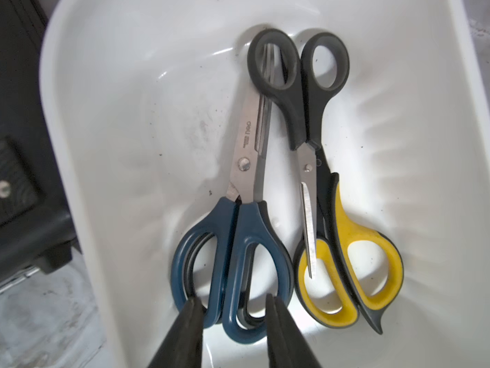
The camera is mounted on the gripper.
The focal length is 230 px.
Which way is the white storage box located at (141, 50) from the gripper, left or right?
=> That's left.
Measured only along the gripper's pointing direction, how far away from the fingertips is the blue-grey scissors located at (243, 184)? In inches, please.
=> Estimated 1.9 in.
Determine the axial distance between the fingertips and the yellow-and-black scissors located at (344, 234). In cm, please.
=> It's 4.4 cm.
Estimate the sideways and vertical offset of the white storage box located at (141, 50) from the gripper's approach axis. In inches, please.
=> It's 1.9 in to the left and 3.4 in up in the gripper's frame.
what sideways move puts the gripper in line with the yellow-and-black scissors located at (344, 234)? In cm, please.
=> Probably 6.3 cm to the right.
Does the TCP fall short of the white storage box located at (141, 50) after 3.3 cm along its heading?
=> yep
